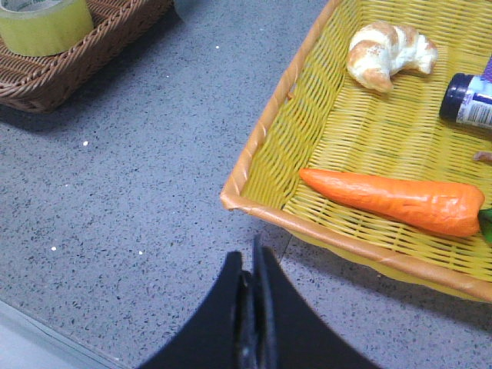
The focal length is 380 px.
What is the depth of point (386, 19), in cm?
47.8
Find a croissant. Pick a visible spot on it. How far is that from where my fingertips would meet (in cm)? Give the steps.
Where the fingertips would meet: pixel (253, 279), depth ≈ 11.7 cm
Croissant: pixel (383, 49), depth ≈ 40.4 cm
Forward = object depth - fingertip depth = 40.4 - 11.7 = 28.7 cm
Right of the fingertips ≈ 14.5 cm
Down from the fingertips ≈ -16.5 cm
Distance = √(forward² + right² + down²) = √(28.7² + 14.5² + (-16.5)²) = 36.1 cm
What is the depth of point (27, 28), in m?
0.44
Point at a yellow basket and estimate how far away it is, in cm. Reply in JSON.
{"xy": [321, 121], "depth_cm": 39.4}
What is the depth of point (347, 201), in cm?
31.5
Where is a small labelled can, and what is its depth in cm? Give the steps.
Pixel: (467, 101)
Opposite edges: (465, 123), (474, 75)
Size in pixels = √((474 - 465)² + (123 - 75)²) = 49 px
Physical size ≈ 4.6 cm
Depth = focal length × physical size / size in pixels = 380 × 4.6 / 49 = 35.7 cm
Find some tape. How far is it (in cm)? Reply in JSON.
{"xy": [36, 27], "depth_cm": 43.7}
